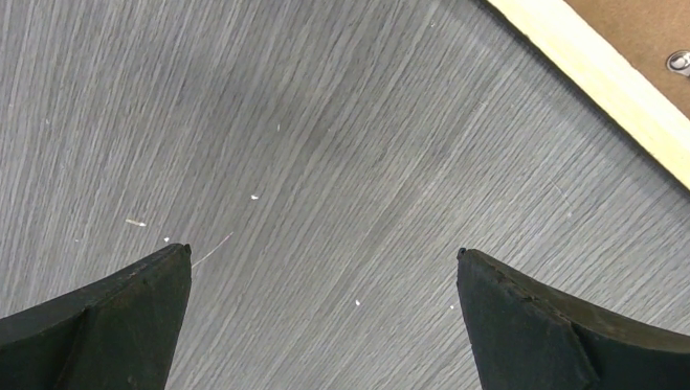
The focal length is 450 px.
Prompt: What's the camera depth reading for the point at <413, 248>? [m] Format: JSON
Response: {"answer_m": 0.209}

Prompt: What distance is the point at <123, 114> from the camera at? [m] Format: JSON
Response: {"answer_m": 0.203}

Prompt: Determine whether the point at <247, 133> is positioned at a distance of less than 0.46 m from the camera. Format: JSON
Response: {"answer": true}

